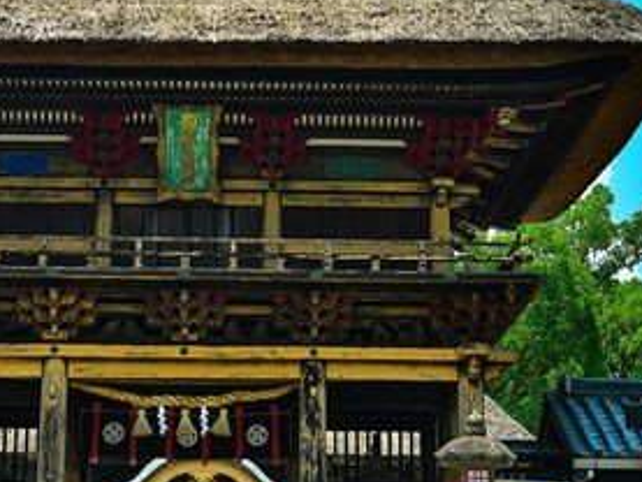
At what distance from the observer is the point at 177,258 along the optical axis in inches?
590

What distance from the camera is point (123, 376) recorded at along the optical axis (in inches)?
570

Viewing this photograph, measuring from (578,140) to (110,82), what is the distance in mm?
6044

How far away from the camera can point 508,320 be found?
48.6 ft

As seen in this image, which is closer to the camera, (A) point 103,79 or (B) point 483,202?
(A) point 103,79

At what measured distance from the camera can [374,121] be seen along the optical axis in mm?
15331

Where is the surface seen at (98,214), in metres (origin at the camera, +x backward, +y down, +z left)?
(-15.08, -0.31, 2.56)

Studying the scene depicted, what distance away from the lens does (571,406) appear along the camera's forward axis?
60.7 ft

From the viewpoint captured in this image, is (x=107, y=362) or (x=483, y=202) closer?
(x=107, y=362)

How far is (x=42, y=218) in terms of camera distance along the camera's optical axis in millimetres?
15265

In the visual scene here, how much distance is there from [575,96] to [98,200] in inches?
221

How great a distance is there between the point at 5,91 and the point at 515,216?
26.7 feet

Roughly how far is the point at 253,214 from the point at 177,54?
2.35m

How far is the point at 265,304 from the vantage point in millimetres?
14630

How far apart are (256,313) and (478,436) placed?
10.4 feet

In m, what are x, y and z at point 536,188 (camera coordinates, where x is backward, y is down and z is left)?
(-18.37, -0.72, -2.95)

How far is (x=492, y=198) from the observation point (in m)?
18.0

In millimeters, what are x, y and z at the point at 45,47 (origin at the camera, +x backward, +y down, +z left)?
(-13832, -2060, 2933)

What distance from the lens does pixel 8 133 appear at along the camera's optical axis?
1518cm

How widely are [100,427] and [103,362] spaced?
3.86 feet

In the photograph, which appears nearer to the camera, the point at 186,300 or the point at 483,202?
the point at 186,300
